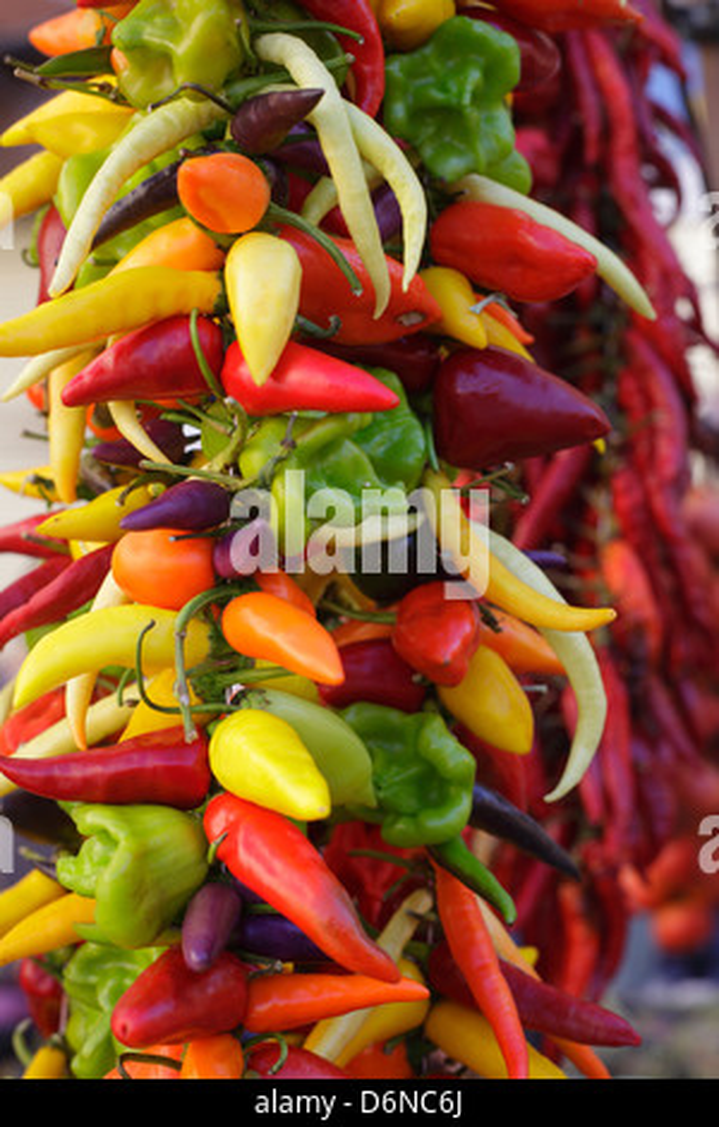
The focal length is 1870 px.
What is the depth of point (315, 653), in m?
0.738
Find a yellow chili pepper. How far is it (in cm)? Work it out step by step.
Location: (106, 648)
Edges: (20, 670), (204, 624)
Apparent span = √((204 − 20)² + (670 − 624)²) = 190 px
Physical span ≈ 7.9 cm
Depth = focal length × physical span / apparent span = 1870 × 7.9 / 190 = 77.8 cm
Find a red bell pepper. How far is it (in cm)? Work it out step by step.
Location: (293, 881)
Edges: (212, 799), (394, 981)
Apparent span = √((394 − 212)² + (981 − 799)²) = 257 px
Physical span ≈ 10.0 cm
Depth = focal length × physical span / apparent span = 1870 × 10.0 / 257 = 72.8 cm
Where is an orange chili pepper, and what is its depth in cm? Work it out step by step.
Location: (284, 636)
Edges: (226, 607), (343, 672)
Apparent span = √((343 − 226)² + (672 − 607)²) = 134 px
Physical span ≈ 5.4 cm
Depth = focal length × physical span / apparent span = 1870 × 5.4 / 134 = 75.4 cm
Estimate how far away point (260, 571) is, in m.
0.783
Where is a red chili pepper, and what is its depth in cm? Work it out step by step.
Location: (480, 967)
Edges: (437, 866), (526, 1077)
Apparent span = √((526 − 437)² + (1077 − 866)²) = 229 px
Physical span ≈ 10.0 cm
Depth = focal length × physical span / apparent span = 1870 × 10.0 / 229 = 81.7 cm
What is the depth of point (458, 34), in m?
0.823
